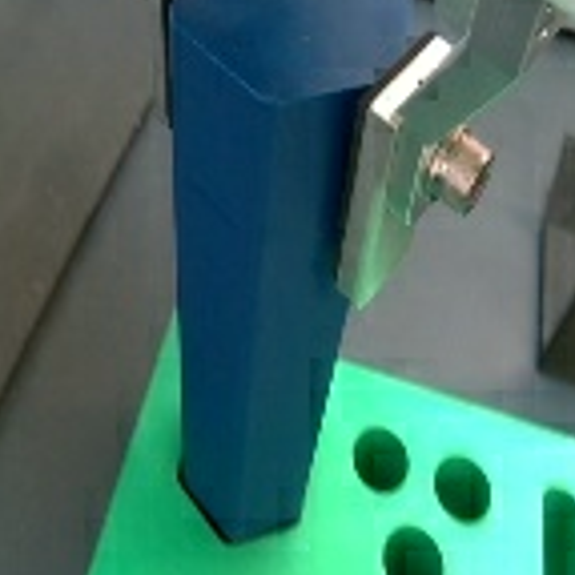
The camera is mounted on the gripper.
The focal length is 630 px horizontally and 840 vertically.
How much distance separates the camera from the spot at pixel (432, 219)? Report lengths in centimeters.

Its depth is about 37.8 cm.

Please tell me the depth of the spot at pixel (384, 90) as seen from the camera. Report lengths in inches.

4.6 in or so.

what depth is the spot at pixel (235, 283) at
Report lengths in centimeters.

About 14.7 cm.

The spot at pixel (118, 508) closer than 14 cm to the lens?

No.

